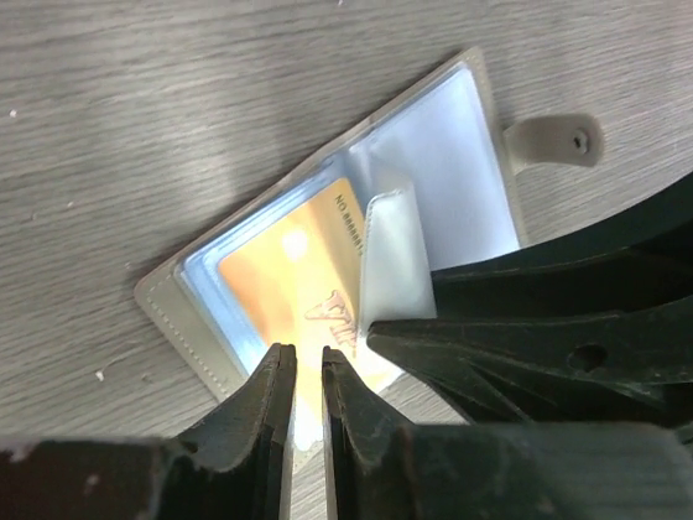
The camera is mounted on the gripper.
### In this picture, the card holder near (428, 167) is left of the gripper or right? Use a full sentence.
With respect to the fingers, the card holder is located on the right.

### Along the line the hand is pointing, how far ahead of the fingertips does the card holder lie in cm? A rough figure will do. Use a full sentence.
Only counting the approach direction, the card holder is forward of the fingertip plane by 8 cm.

